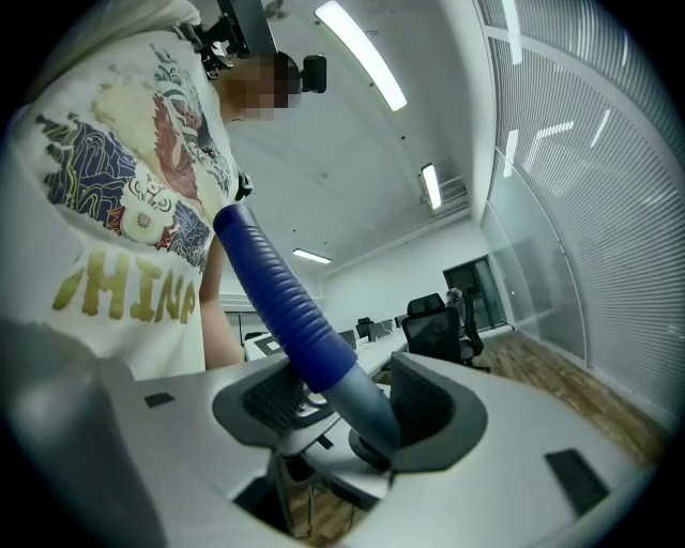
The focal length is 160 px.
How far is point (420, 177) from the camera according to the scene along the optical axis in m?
2.833

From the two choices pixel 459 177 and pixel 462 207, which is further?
pixel 462 207

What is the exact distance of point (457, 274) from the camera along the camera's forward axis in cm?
355.6

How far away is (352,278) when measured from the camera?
507.5 cm

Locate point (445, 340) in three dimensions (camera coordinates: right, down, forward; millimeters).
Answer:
(853, 568, 1185)

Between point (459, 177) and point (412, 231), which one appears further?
point (412, 231)

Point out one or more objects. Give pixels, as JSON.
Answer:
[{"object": "blue grip", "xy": [284, 293]}]

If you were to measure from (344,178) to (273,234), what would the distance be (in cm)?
216.1

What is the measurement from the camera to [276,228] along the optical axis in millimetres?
3543

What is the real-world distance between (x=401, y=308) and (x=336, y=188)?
329.0 centimetres

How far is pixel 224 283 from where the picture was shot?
3534 millimetres

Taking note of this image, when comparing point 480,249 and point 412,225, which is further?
point 412,225

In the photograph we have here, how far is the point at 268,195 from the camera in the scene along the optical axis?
2.713 m

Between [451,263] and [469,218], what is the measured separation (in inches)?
49.97

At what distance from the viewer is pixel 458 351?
3.598ft

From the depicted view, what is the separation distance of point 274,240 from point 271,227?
1.582 ft

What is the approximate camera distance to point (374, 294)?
4591 millimetres

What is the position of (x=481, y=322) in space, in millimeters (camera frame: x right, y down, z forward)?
(3280, 1174, 3136)
